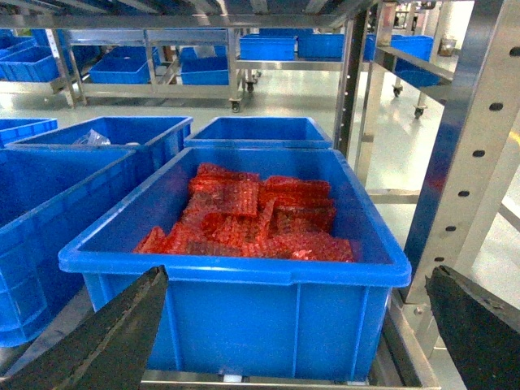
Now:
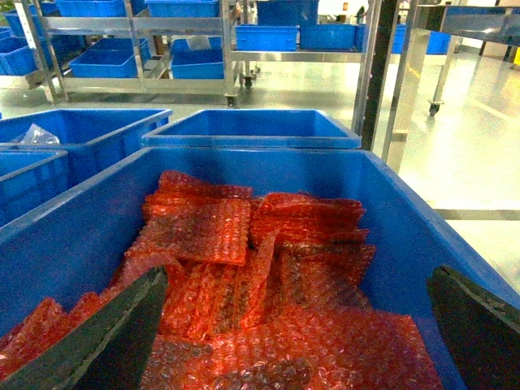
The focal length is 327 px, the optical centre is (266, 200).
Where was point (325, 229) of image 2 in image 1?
[305, 198]
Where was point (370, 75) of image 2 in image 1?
[345, 93]
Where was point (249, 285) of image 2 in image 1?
[259, 227]
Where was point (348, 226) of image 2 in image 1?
[320, 197]
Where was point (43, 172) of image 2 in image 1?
[124, 163]
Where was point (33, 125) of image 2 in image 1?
[92, 130]
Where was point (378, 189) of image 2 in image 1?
[338, 174]
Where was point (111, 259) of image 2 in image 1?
[174, 215]
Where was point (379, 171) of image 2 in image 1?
[339, 163]
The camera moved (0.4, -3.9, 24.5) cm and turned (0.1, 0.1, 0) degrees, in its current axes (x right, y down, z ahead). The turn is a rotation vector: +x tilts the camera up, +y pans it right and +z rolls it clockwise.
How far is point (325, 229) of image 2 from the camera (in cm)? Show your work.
In image 1: (305, 198)
Lens distortion: small
Without the rotation = (305, 198) rotated by (-0.1, -0.1, 0) degrees = (304, 199)
Disparity in y = 199 − 229 = -30 px
Pixels from centre = 199 − 200 = -1 px
Depth = (focal length × move down − pixels from centre × move ahead) ÷ disparity = (327 × (-3.9) − (-1) × 24.5) ÷ (-30) = (-1275.3 − (-24.5)) ÷ (-30) = -1250.8 ÷ (-30) = 41.7 cm
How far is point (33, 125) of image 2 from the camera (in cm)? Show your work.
In image 1: (92, 130)
Lens distortion: small
Without the rotation = (92, 130) rotated by (-0.1, -0.1, 0) degrees = (91, 131)
Disparity in x = 91 − 33 = 58 px
Pixels from centre = 91 − 266 = -175 px
Depth = (focal length × move right − pixels from centre × move ahead) ÷ disparity = (327 × 0.4 − (-175) × 24.5) ÷ 58 = (130.8 − (-4287.5)) ÷ 58 = 4418.3 ÷ 58 = 76.2 cm
